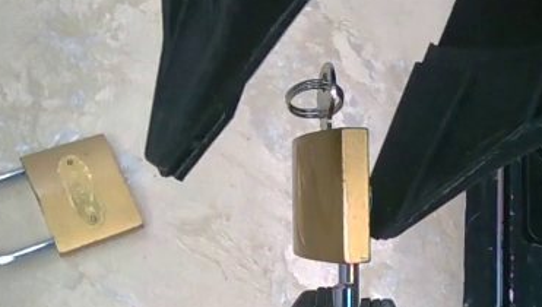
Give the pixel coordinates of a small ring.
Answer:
(316, 95)

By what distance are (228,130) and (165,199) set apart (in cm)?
6.8

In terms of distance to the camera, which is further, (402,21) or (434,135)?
(402,21)

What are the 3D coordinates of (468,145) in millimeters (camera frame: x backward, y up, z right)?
(-155, 2, 50)

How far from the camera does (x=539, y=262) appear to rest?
0.455 m

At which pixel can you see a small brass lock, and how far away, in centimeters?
[330, 196], 14.1 centimeters

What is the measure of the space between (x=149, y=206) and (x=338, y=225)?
0.997 feet

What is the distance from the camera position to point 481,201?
47.5cm

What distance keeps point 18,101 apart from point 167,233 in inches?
5.05

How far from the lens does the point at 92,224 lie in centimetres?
40.0

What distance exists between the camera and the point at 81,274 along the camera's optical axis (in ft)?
1.312

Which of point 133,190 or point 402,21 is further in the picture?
point 402,21

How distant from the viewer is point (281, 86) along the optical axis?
48.5cm

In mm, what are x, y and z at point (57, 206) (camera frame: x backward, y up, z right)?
(-401, -33, -124)

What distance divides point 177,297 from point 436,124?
0.901ft

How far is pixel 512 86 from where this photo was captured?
0.489ft

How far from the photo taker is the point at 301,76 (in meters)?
0.493

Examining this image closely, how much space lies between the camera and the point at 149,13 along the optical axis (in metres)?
0.491

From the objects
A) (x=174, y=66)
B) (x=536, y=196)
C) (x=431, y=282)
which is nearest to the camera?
(x=174, y=66)
